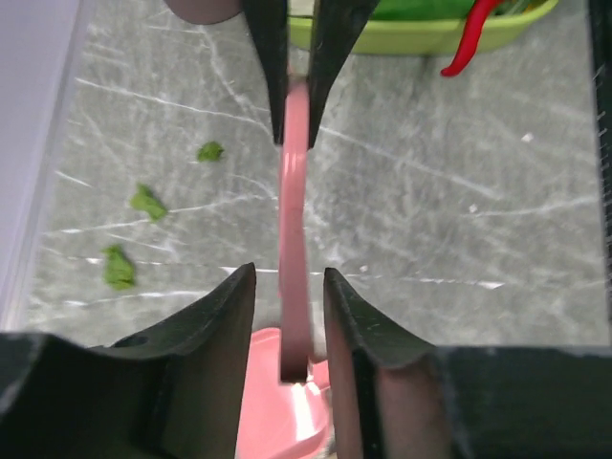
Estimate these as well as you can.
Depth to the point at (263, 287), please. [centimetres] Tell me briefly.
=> Looks like 45.2 centimeters.
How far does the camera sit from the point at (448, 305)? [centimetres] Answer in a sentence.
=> It's about 41.2 centimeters away.
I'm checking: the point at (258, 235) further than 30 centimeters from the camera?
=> yes
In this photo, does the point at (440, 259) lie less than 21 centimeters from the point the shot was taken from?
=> no
